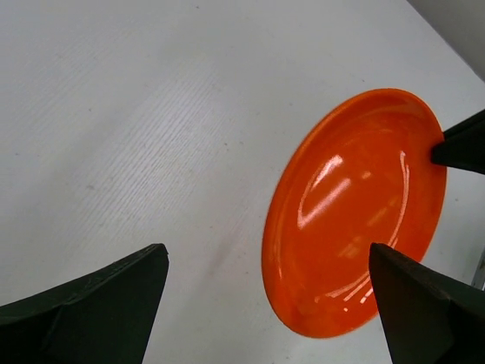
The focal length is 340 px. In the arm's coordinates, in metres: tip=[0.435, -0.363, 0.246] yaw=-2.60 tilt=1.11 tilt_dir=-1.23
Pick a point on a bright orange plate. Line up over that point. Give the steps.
Bright orange plate: at (360, 185)
Going straight down, the gripper lands at: (262, 251)
Error right in the picture ≈ 0.064 m
Error up in the picture ≈ 0.040 m
Picture right, in the arm's axes = (cos(yaw), sin(yaw)) = (cos(-2.60), sin(-2.60)) = (-0.857, -0.516)
Picture up, in the arm's axes = (-sin(yaw), cos(yaw)) = (0.516, -0.857)
Move = error right × picture right + error up × picture up = 0.064 × (-0.857, -0.516) + 0.040 × (0.516, -0.857) = (-0.034, -0.067) m
Goal = tip + move = (0.435, -0.363) + (-0.034, -0.067) = (0.401, -0.430) m
Distance to move = √((-0.034)² + (-0.067)²) = 0.075 m
Lined up before the move (within 0.02 m)? 0.075 ≥ 0.02, so no
